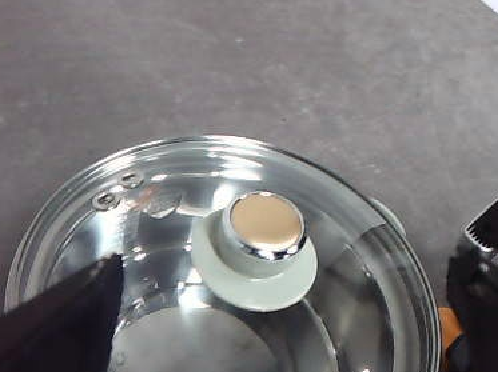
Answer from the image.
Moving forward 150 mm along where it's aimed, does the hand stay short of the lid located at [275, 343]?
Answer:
yes
